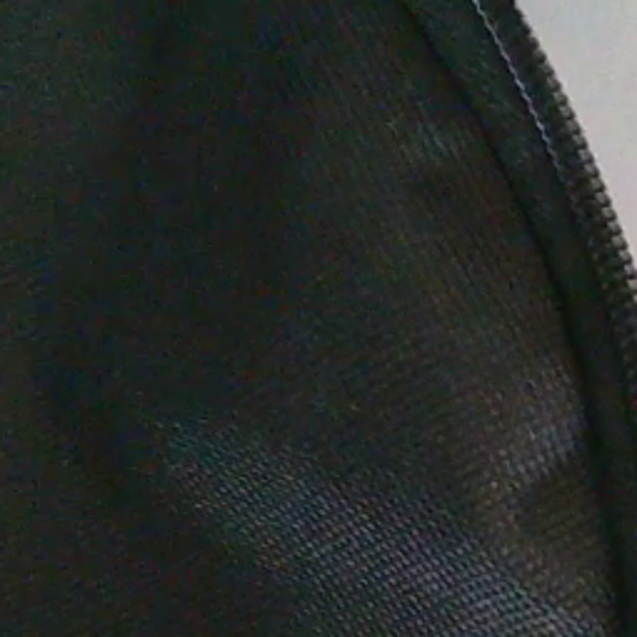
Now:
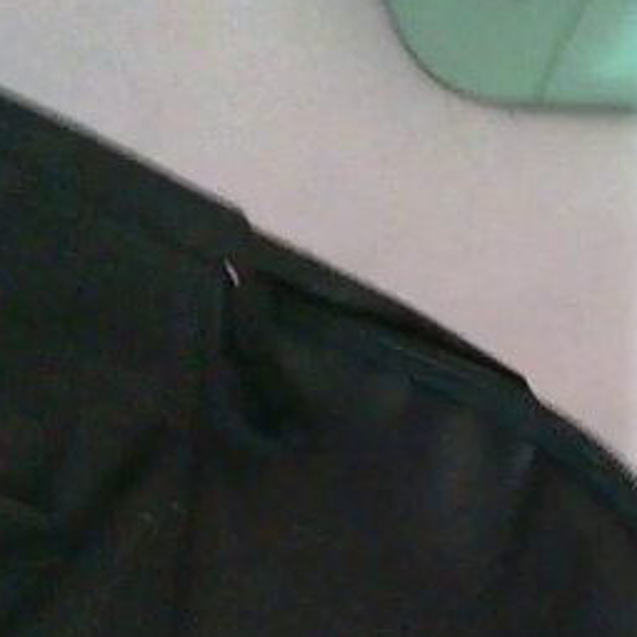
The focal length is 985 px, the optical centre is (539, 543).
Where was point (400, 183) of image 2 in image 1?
out of view
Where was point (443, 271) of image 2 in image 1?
out of view
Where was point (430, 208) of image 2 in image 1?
out of view
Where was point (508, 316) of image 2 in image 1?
out of view
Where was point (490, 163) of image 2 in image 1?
out of view
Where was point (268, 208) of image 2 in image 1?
out of view
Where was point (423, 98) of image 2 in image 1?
out of view
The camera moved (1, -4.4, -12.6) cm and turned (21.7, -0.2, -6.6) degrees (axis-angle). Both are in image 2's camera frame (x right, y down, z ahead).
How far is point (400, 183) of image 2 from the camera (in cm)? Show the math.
In image 1: out of view, so can't triangulate
Estimated depth ≈ 37.1 cm
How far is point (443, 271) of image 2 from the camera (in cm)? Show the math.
In image 1: out of view, so can't triangulate
Estimated depth ≈ 36.5 cm
